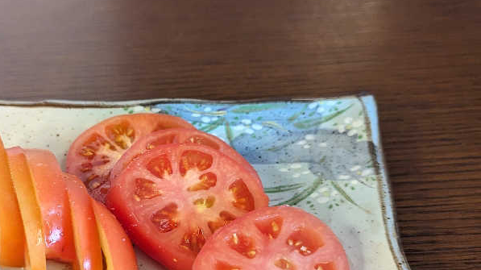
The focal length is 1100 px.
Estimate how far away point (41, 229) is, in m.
0.453
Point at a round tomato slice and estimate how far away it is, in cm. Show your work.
Location: (182, 201)
Edges: (118, 218), (258, 178)
Size in the image = √((258 − 118)² + (218 − 178)²) = 146 px
Real size ≈ 6.3 cm
Distance from the camera = focal length × real size ÷ size in the image = 1100 × 6.3 ÷ 146 = 47.5 cm
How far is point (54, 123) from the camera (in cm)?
53.1
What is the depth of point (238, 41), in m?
0.612
